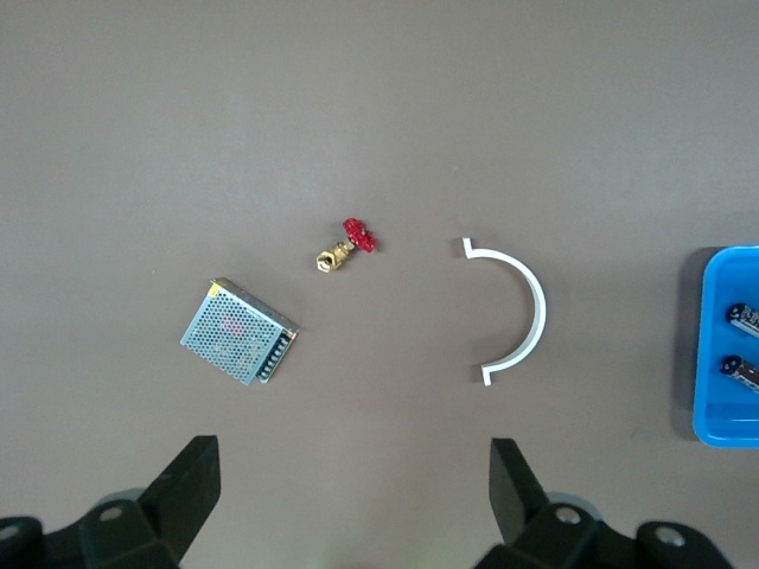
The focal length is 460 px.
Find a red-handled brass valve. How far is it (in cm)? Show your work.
Position in the image: (359, 237)
Edge pixels: (320, 254), (367, 231)
Apparent size = √((367 − 320)² + (254 − 231)²) = 52 px
True size ≈ 6.7 cm
Depth = focal length × true size ÷ apparent size = 460 × 6.7 ÷ 52 = 59.3 cm
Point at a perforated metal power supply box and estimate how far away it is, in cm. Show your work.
Position in the image: (235, 332)
Edge pixels: (199, 308), (279, 360)
Apparent size = √((279 − 199)² + (360 − 308)²) = 95 px
True size ≈ 12.5 cm
Depth = focal length × true size ÷ apparent size = 460 × 12.5 ÷ 95 = 60.5 cm
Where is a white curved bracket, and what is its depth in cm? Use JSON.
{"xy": [510, 360], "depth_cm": 60.5}
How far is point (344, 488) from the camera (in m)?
0.676
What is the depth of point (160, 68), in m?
0.596
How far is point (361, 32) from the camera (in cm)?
57.5
